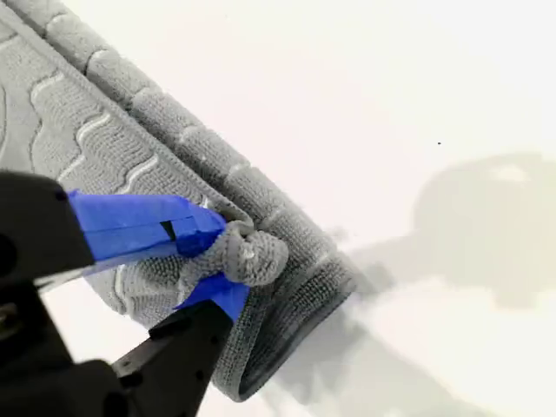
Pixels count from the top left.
(1) Which is farther away in this picture, the surface at (410, 148) or the surface at (106, 332)?
Solution: surface at (106, 332)
(2) From the camera's viewpoint, is the surface at (348, 153) closer in than the surface at (492, 53)?
Solution: nope
(3) I'm wondering how far the surface at (106, 332) is from the surface at (348, 153). (in metres) A rough figure will do. Digits only.
Solution: 0.18
(4) Checking: how far is the surface at (330, 91) from my camera right now? (in metres) A rough figure will do. Digits only.
Solution: 0.15
(5) From where this photo was taken, how far away is the surface at (433, 153)? (in metres) A rough figure will do. Digits only.
Solution: 0.14
(6) Between the surface at (433, 153) and the surface at (492, 53), what's the distance? (in metres) A rough figure will do. Digits only.
Solution: 0.04
(7) Range to the surface at (380, 23)? (in metres) A rough figure will do. Digits only.
Solution: 0.14
